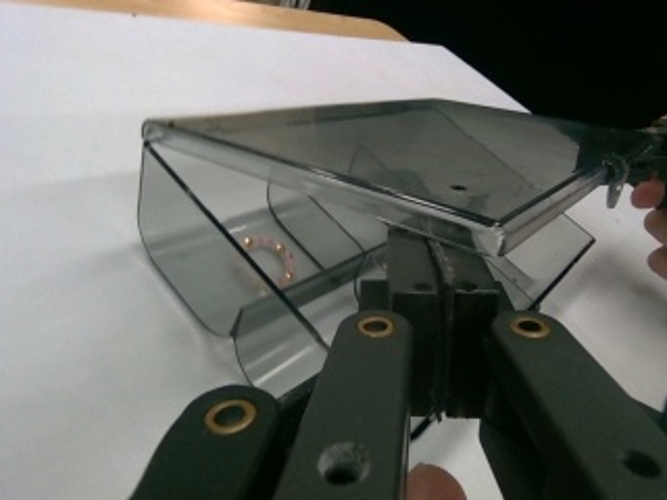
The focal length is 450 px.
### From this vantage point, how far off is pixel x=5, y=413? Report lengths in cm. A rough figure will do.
13 cm

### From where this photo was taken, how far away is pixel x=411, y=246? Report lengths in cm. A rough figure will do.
10 cm

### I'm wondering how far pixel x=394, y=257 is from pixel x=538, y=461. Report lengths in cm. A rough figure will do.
5 cm

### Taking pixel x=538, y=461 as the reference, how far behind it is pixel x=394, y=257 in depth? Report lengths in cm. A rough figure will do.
3 cm

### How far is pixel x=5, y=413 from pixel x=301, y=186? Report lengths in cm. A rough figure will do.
10 cm

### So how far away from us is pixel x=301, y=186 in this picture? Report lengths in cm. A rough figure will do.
13 cm

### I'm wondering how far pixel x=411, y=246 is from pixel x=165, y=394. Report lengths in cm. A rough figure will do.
9 cm

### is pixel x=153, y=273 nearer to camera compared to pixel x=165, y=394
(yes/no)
no

